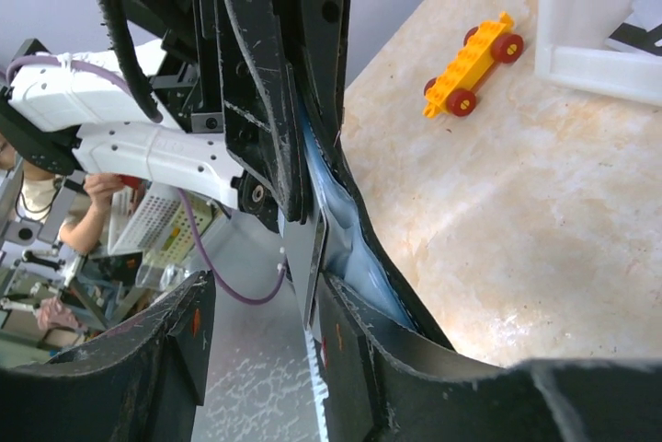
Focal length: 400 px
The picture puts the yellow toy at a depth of 39.3 centimeters.
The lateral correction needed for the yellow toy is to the right.
